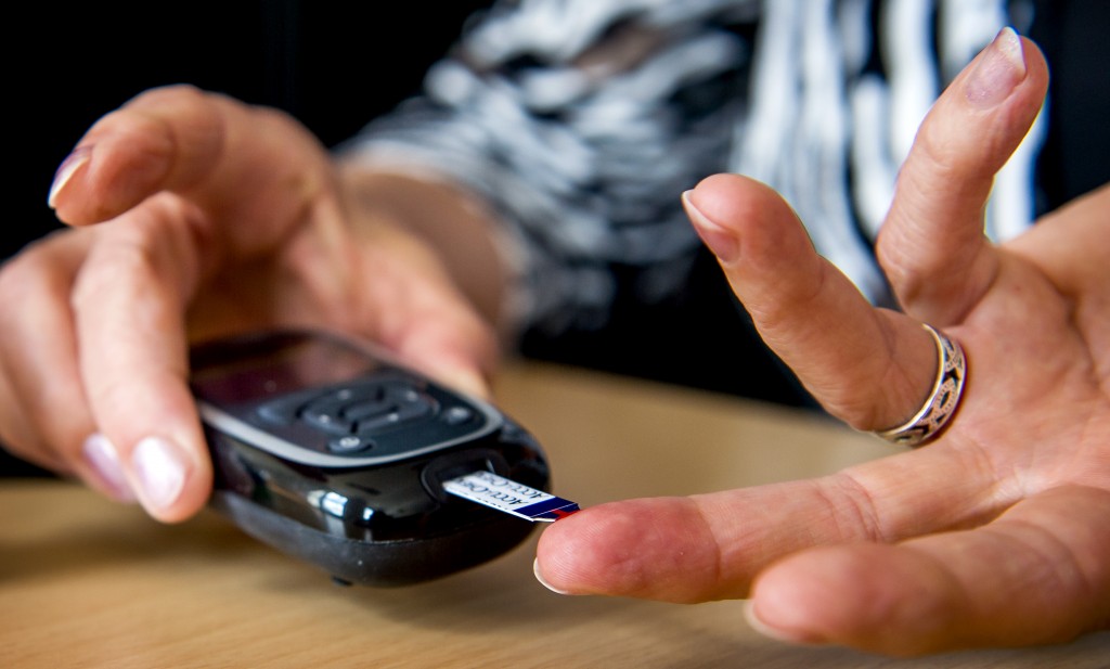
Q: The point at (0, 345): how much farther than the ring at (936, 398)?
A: 6.4cm
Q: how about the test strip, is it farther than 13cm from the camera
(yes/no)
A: yes
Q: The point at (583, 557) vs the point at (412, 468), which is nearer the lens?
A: the point at (583, 557)
